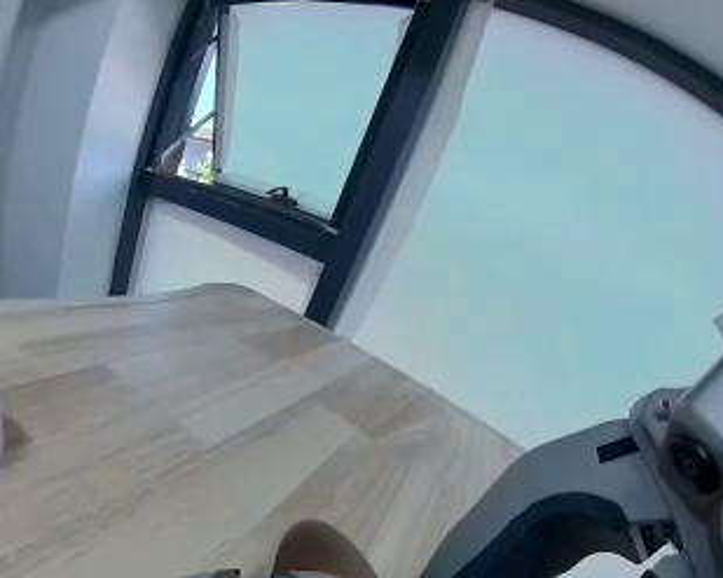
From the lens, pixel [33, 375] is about 220 millimetres away.
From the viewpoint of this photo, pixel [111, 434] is 207 millimetres away.
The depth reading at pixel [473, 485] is 403 millimetres.
